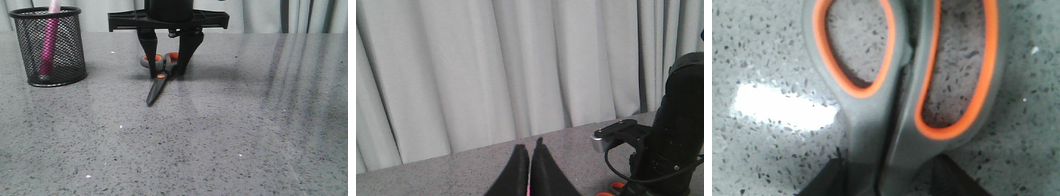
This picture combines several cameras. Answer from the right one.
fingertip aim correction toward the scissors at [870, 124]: 0.8 cm left; 2.3 cm up
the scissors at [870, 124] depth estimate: 11.0 cm
